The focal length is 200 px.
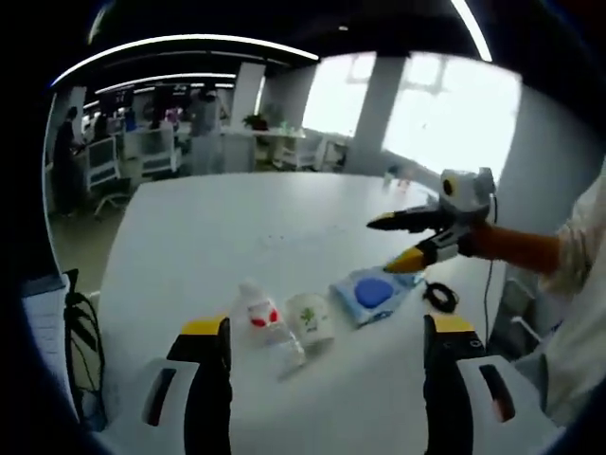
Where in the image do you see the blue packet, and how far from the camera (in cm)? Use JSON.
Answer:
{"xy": [371, 292], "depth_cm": 43.4}

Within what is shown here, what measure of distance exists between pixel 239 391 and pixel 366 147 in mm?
3324

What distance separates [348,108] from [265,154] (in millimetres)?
2083

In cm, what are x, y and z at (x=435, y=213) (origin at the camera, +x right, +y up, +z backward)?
(17.1, 3.0, -27.0)

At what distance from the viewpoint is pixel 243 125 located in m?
3.009

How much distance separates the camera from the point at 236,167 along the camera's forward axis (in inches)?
47.43

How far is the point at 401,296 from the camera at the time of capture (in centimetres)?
45.1

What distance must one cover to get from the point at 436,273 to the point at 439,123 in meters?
2.365

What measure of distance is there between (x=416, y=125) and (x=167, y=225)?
2.890 meters

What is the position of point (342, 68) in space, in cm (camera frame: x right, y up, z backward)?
(39.7, 322.0, -293.5)

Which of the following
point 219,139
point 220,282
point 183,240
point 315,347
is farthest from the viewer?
point 219,139

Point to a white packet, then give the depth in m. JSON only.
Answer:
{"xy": [311, 318], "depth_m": 0.291}

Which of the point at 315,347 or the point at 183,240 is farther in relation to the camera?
the point at 183,240

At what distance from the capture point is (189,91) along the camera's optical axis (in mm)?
1905

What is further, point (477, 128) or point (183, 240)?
point (477, 128)

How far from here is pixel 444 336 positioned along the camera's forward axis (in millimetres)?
83

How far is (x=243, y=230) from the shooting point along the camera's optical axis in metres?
0.537

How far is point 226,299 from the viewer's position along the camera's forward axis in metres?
0.341

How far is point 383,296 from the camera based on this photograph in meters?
0.433

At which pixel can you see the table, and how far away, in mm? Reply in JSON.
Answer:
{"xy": [189, 237], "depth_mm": 453}
